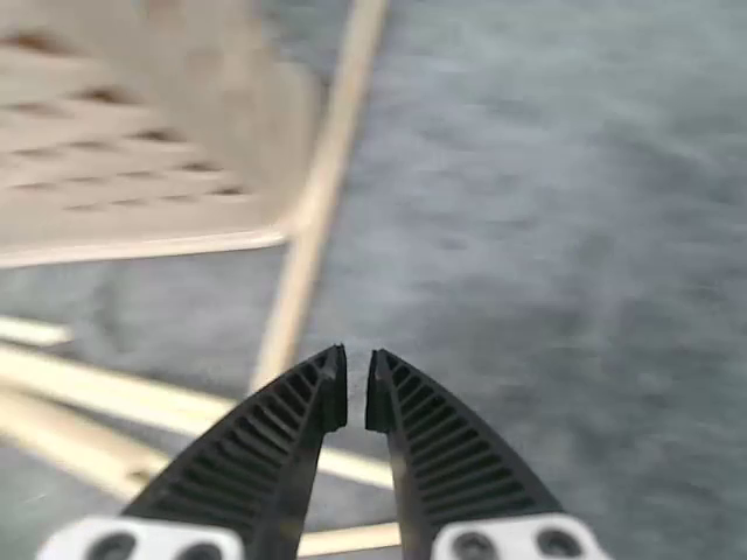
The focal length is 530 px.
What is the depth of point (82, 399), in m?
0.20
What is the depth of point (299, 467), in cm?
9.9
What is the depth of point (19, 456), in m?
0.20
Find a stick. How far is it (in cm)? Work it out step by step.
Location: (341, 119)
Edges: (304, 192), (336, 200)
Size in pixels = sqrt((336 - 304)**2 + (200 - 192)**2) = 33 px
Real size ~ 1.3 cm
Distance = focal length * real size / size in pixels = 530 * 1.3 / 33 = 20.9 cm
